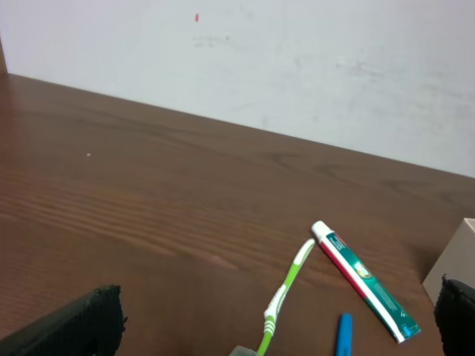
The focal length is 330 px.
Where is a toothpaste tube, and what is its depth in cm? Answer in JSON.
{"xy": [396, 318], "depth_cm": 29.4}
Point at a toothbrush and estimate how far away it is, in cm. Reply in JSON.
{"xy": [272, 312], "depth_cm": 27.7}
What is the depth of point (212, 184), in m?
0.44
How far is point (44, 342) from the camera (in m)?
0.07
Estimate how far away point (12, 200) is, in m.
0.34
